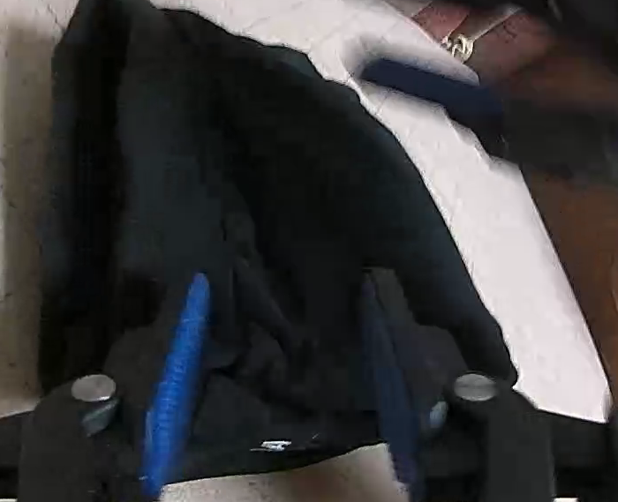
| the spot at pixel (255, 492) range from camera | 0.175 m |
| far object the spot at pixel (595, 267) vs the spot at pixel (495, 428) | the spot at pixel (595, 267) |
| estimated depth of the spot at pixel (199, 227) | 0.157 m |
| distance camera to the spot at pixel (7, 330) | 0.135 m |
